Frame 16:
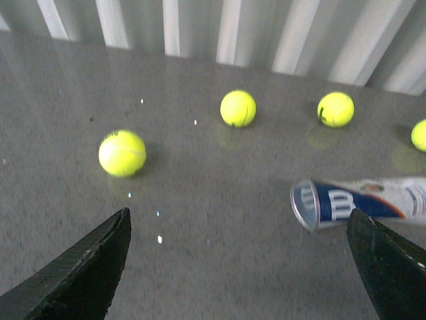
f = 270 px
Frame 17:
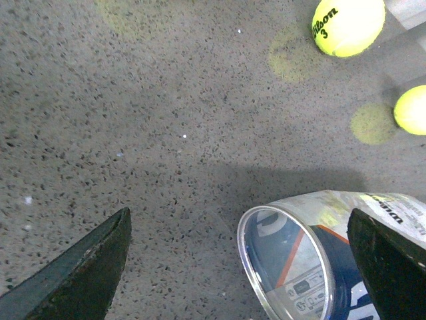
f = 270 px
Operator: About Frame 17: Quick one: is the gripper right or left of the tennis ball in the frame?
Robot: left
